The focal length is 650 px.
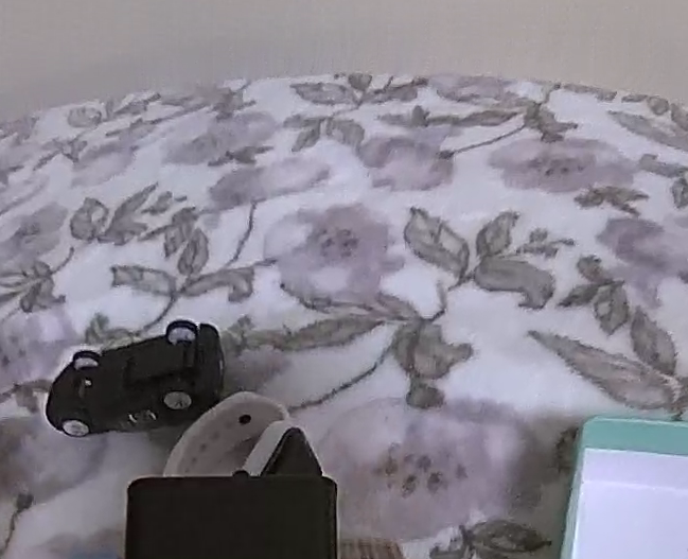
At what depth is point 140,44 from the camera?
0.495 m

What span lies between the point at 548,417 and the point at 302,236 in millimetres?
148

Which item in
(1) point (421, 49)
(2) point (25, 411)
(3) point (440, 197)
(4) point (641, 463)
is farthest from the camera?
(1) point (421, 49)

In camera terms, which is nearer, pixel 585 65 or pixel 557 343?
pixel 557 343

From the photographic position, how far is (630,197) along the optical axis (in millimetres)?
298

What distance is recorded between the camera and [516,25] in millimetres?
397

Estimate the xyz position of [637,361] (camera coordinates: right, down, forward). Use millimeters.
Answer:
(108, 24, 224)

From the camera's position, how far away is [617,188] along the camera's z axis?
30.6 centimetres

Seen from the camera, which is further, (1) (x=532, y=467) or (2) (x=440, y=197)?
(2) (x=440, y=197)

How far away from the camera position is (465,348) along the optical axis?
232 millimetres

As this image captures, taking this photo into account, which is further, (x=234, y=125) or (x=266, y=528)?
(x=234, y=125)

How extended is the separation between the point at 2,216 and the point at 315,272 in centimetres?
25.4

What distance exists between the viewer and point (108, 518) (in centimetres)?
20.8

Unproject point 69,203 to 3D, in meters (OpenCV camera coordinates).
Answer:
(-0.172, -0.057, 0.393)

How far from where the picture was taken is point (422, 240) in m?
0.293

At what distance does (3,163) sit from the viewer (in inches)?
18.87

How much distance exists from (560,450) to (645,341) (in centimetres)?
6.3

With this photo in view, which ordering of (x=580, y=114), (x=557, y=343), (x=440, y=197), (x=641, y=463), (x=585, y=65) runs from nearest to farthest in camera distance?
(x=641, y=463)
(x=557, y=343)
(x=440, y=197)
(x=580, y=114)
(x=585, y=65)

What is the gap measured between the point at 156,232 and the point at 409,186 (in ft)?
0.432

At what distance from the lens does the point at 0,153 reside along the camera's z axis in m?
0.503

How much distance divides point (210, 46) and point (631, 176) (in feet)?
1.047

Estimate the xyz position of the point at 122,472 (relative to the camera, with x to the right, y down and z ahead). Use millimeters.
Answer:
(-82, 69, 222)

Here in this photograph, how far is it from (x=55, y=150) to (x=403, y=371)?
366 millimetres
